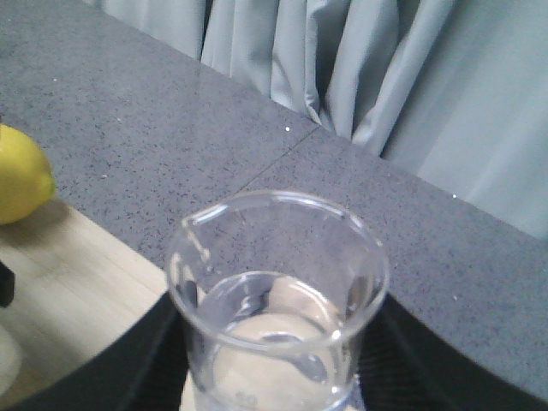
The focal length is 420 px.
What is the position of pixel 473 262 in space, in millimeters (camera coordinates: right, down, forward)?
(192, 65, 413)

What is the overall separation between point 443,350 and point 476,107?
0.452 m

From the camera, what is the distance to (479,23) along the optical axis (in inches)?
17.25

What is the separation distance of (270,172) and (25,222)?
0.228 m

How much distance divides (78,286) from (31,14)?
48.2 cm

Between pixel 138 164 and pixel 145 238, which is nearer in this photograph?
pixel 145 238

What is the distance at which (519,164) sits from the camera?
45.3 centimetres

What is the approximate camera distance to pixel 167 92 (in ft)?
1.669

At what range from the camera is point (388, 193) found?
1.528 feet

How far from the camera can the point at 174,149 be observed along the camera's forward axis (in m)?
0.425

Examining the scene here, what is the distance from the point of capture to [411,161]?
0.534 metres

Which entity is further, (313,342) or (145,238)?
(145,238)

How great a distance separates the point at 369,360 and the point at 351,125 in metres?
0.451

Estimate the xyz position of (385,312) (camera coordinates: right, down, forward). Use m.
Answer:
(0.024, 0.026, 0.093)

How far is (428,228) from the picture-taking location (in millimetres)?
436

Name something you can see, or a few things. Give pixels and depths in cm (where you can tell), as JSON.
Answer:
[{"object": "beaker", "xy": [276, 300]}, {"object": "lemon", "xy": [21, 184], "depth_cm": 25.4}]

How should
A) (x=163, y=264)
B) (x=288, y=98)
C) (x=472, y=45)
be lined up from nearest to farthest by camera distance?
(x=163, y=264), (x=472, y=45), (x=288, y=98)

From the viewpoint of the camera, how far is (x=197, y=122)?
476mm
